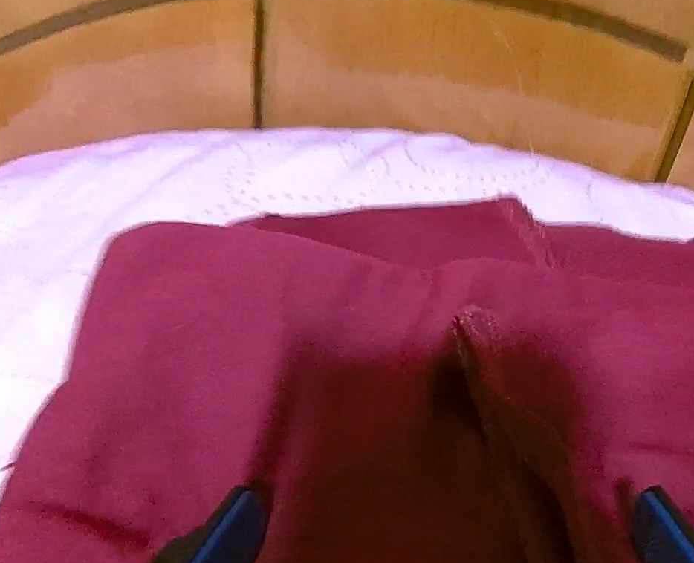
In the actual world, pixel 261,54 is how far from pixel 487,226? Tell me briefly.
Pixel 261,54 and pixel 487,226 are 29.3 cm apart.
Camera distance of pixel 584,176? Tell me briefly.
Looking through the camera, pixel 584,176 is about 31.2 cm away.
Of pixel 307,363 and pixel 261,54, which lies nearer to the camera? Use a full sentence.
For pixel 307,363 versus pixel 261,54, closer to the camera is pixel 307,363.
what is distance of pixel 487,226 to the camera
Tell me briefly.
The depth of pixel 487,226 is 21.7 cm.
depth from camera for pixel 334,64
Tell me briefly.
The photo places pixel 334,64 at a depth of 38.4 cm.
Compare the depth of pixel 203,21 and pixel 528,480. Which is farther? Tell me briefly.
For pixel 203,21 versus pixel 528,480, the deeper object is pixel 203,21.
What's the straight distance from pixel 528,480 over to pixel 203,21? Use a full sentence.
Measured point to point, pixel 528,480 and pixel 203,21 are 43.9 cm apart.
